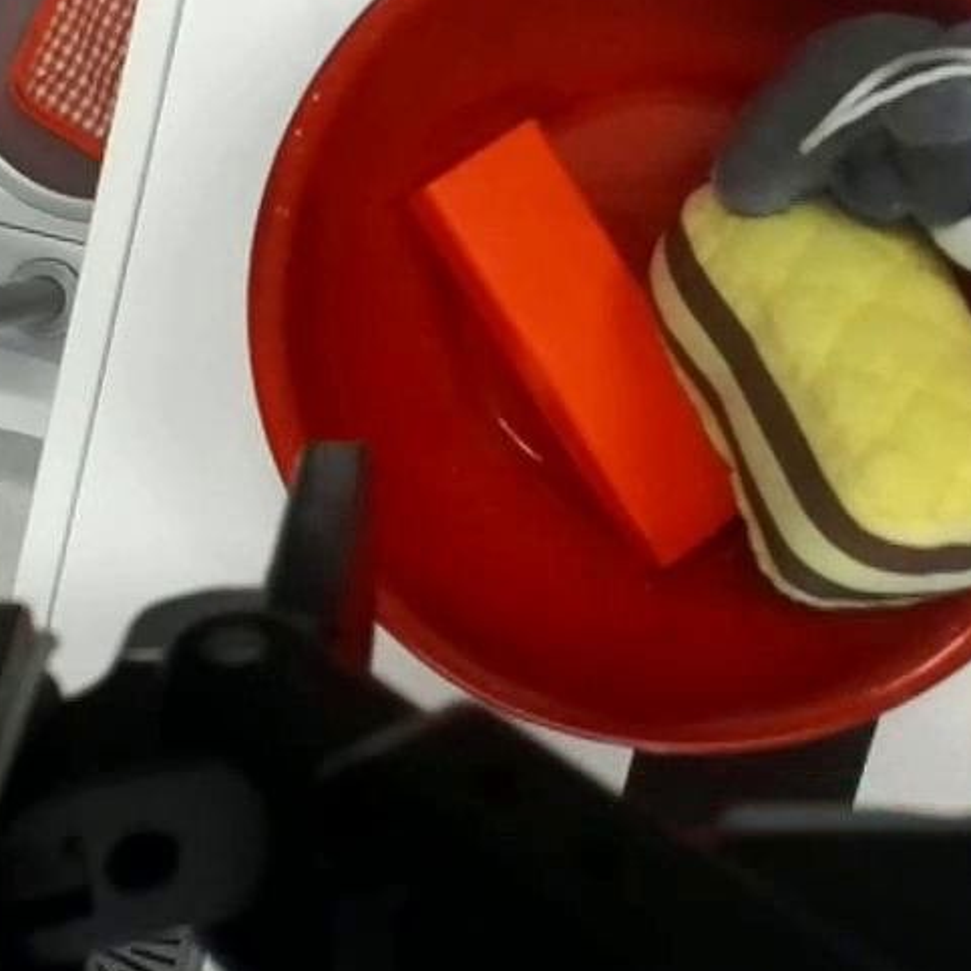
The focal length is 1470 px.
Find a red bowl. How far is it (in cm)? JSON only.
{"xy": [638, 87], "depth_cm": 31.2}
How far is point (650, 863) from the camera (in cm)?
8.6
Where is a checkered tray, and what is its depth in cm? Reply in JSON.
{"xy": [85, 37], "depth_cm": 73.0}
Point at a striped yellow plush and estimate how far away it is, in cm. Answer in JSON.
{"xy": [889, 389], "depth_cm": 25.2}
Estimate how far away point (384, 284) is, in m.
0.300
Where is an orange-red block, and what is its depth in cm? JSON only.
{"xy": [573, 340], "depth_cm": 29.9}
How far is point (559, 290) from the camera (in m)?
0.300
